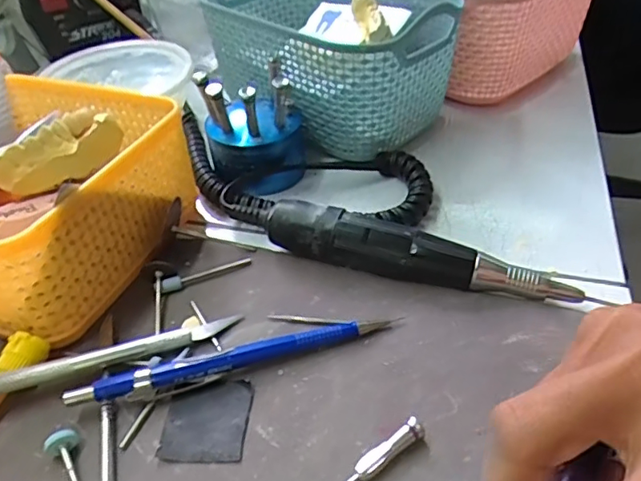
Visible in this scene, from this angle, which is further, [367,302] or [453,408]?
[367,302]

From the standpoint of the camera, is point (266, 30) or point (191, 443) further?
point (266, 30)

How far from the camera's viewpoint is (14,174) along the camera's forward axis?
0.265 meters

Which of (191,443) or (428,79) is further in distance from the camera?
(428,79)

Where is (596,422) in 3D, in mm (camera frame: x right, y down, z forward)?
(76, 50, 148)

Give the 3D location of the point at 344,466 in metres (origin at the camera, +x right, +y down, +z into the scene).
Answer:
(0.009, 0.085, 0.205)

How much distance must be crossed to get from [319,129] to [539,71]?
0.646 feet

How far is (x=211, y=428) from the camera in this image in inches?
8.61

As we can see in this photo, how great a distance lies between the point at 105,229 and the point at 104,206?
0.43 inches

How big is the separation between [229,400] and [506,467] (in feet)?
0.386

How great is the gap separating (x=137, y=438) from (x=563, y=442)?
6.18 inches

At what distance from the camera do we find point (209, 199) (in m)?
0.334

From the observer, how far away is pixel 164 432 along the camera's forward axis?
0.219m

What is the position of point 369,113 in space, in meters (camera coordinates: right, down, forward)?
(0.030, -0.077, 0.330)

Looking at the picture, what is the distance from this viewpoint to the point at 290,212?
28.4 cm

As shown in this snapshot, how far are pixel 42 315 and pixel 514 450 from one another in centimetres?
19.7

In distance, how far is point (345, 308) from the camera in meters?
0.263

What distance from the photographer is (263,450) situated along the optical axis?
0.211m

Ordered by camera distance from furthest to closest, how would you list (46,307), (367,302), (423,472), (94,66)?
(94,66)
(367,302)
(46,307)
(423,472)

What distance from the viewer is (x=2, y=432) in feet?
0.740

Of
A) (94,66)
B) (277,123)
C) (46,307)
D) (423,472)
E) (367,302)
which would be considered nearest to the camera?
(423,472)

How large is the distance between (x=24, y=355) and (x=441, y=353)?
17.9 centimetres

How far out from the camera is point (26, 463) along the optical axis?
21.5 cm
